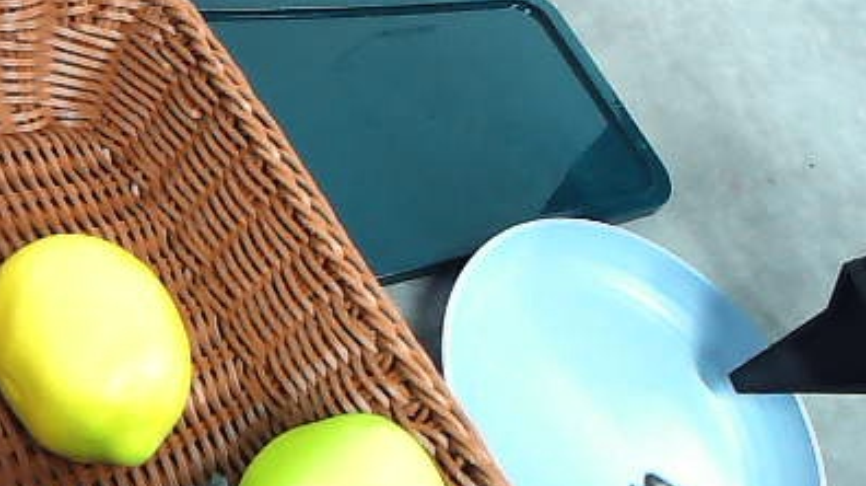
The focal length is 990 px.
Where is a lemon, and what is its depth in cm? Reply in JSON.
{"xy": [86, 346], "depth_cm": 28.9}
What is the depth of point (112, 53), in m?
0.38
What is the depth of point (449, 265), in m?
0.46
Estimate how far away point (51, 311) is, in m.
0.29
